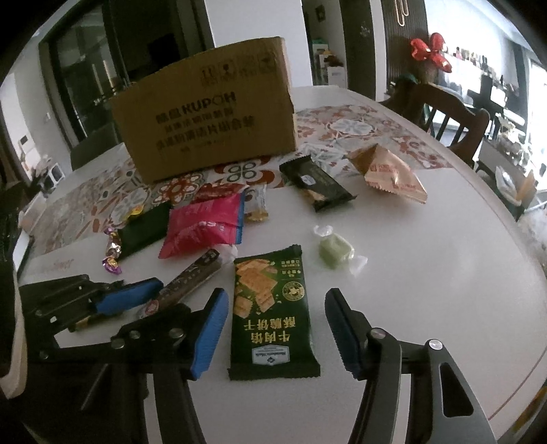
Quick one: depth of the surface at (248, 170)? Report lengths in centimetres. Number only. 24.7
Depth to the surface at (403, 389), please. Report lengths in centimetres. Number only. 8.0
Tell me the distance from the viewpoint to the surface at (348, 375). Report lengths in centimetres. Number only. 9.5
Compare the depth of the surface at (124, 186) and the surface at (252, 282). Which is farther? surface at (124, 186)
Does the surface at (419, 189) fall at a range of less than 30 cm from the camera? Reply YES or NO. YES.
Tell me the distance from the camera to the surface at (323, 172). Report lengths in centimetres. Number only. 20.5
